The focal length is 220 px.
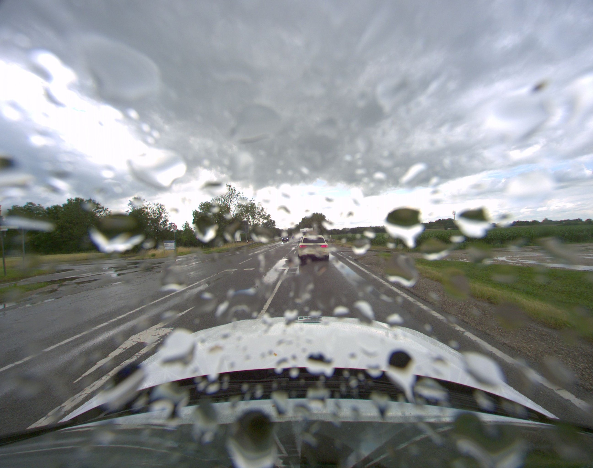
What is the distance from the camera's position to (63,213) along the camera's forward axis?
138 ft

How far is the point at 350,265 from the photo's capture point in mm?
10561

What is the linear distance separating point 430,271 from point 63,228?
6452 centimetres

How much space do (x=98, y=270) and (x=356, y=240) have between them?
135ft

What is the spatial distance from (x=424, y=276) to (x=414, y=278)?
2.03 ft

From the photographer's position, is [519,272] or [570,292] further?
[519,272]

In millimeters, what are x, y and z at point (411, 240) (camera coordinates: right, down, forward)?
(12077, 895, 24110)

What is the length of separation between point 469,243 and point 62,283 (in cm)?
3141

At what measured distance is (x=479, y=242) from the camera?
2472cm

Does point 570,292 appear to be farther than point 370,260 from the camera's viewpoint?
No

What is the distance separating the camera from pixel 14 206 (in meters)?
42.4

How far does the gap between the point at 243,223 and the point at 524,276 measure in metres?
43.6

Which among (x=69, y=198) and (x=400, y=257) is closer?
(x=400, y=257)

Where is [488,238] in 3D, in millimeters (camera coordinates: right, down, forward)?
(20956, 642, 24713)

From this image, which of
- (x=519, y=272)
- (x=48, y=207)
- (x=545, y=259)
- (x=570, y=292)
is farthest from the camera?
(x=48, y=207)

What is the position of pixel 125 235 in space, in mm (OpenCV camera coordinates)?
(-32992, 521, 41888)

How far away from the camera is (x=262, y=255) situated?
16.9 meters

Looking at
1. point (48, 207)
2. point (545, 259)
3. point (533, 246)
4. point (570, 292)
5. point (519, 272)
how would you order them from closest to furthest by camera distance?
point (570, 292)
point (519, 272)
point (545, 259)
point (533, 246)
point (48, 207)

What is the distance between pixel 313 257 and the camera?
12.4 metres

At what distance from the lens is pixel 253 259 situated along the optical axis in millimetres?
14773

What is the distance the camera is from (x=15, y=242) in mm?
47853

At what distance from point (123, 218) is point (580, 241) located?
68.7m

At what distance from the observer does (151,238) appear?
146 feet
